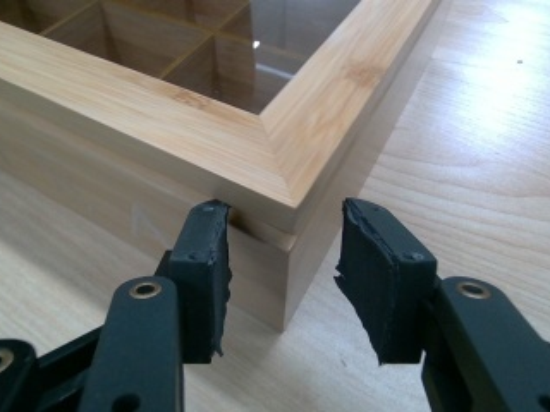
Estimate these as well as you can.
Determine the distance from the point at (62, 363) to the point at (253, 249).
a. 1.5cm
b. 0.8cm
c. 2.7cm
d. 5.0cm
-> d
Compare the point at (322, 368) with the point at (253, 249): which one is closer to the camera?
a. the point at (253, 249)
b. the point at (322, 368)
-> a
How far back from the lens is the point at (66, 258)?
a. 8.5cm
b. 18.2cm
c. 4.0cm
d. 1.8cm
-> b
